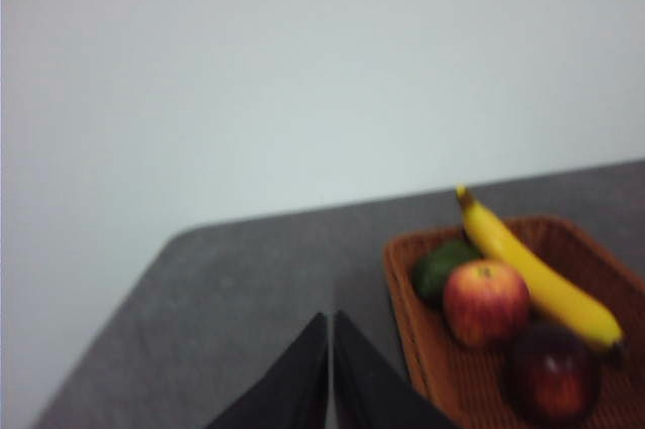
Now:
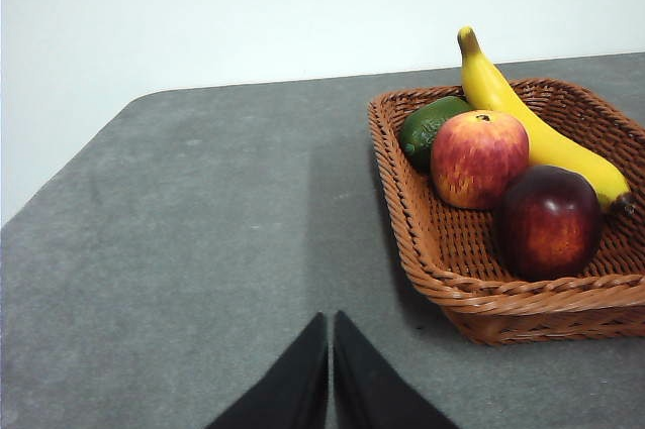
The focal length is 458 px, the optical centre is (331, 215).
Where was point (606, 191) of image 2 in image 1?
[601, 336]
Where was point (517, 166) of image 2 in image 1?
[519, 317]
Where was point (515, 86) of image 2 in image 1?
[513, 227]
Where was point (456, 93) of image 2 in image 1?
[460, 236]
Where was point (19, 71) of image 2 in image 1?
[70, 218]
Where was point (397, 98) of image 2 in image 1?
[408, 242]
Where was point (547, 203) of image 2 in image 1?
[547, 363]
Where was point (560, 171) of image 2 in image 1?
[556, 332]
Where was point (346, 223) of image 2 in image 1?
hidden
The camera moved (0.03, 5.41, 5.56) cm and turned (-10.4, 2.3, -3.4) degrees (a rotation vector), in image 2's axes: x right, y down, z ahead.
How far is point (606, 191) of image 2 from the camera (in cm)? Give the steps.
In image 1: (601, 336)
Lens distortion: small
Corrected for the turn = (601, 336) rotated by (10.4, -2.3, 3.4) degrees = (564, 263)
Disparity in y = 263 - 191 = 72 px
Pixels from centre = 263 - 215 = 48 px
Depth = (focal length · move down - pixels from centre · move ahead) / disparity = (458 · 5.41 - 48 · 5.56) / 72 = (2477.78 - 266.88) / 72 = 2210.9 / 72 = 30.7 cm
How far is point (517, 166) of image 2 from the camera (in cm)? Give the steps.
In image 1: (519, 317)
Lens distortion: small
Corrected for the turn = (519, 317) rotated by (10.4, -2.3, 3.4) degrees = (490, 241)
Disparity in y = 241 - 166 = 75 px
Pixels from centre = 241 - 215 = 26 px
Depth = (focal length · move down - pixels from centre · move ahead) / disparity = (458 · 5.41 - 26 · 5.56) / 75 = (2477.78 - 144.56) / 75 = 2333.22 / 75 = 31.1 cm
